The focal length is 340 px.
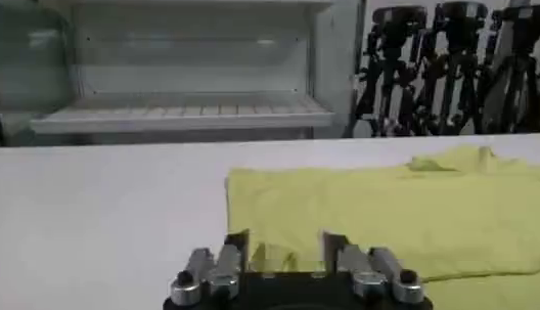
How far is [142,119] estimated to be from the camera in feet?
3.27

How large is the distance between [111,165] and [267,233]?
289mm

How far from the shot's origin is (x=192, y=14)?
126.7cm

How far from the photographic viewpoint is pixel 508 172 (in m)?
0.48

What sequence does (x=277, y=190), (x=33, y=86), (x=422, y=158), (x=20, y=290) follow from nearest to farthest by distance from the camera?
(x=20, y=290), (x=277, y=190), (x=422, y=158), (x=33, y=86)

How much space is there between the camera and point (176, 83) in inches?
52.64

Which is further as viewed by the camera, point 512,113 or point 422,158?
point 512,113

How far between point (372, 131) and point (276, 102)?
37.7 cm

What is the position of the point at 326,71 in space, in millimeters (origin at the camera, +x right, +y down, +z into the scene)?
(195, -289, 1171)

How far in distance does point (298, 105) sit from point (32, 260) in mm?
999

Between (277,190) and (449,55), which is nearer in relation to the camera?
(277,190)

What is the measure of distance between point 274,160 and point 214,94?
0.88m

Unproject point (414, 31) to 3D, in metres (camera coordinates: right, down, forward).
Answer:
(0.453, -0.388, 1.062)

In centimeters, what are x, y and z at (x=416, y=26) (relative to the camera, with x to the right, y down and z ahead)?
(45.6, -40.0, 105.3)

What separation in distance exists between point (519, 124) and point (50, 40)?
1.73m

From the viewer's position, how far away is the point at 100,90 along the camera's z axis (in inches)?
51.22

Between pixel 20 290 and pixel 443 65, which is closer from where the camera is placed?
pixel 20 290

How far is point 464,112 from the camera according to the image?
1.44 metres

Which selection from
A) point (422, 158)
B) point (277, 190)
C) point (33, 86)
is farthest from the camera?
point (33, 86)

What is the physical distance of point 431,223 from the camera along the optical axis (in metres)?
0.35

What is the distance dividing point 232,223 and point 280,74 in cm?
111.8

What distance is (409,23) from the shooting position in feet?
3.54

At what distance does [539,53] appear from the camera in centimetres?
149.7
